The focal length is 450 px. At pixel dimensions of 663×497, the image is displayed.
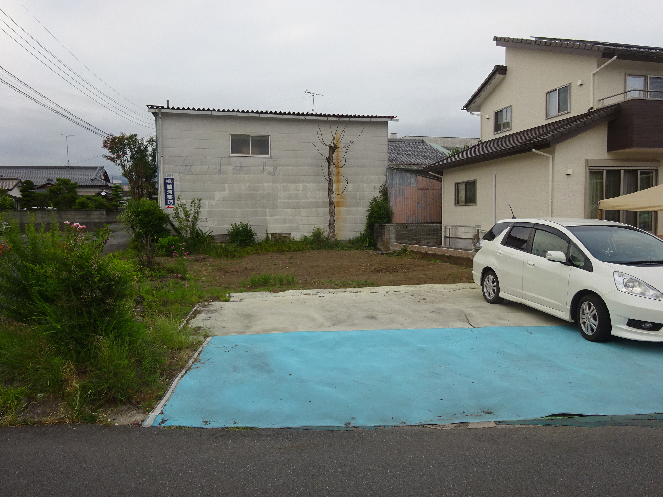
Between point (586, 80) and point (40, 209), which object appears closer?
point (586, 80)

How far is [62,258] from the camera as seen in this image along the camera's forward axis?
174 inches

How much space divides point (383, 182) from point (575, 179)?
25.7 feet

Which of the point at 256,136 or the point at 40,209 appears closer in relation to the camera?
the point at 256,136

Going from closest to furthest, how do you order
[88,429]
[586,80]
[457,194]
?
1. [88,429]
2. [586,80]
3. [457,194]

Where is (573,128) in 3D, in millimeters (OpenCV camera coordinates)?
(6287, -3102, 11695)

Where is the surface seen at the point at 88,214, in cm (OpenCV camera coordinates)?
(-1414, -198, 2628)

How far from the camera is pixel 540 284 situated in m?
6.69

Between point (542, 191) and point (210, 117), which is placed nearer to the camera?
point (542, 191)

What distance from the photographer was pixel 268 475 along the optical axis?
2.94 metres

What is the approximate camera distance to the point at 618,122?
12.1 m

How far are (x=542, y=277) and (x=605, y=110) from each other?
7984 millimetres

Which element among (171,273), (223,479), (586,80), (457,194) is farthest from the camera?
(457,194)

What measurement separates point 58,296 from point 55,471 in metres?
2.04

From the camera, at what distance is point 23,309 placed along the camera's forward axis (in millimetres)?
4824

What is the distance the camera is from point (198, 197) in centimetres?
1714

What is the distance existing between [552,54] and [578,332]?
11518 millimetres

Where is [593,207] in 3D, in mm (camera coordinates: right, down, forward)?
(7318, -1153, 12578)

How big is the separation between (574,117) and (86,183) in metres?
48.8

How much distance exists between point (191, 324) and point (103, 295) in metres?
2.19

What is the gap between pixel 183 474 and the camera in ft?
9.69

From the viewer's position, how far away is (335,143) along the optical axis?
18.1 m

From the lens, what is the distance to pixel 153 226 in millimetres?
15898
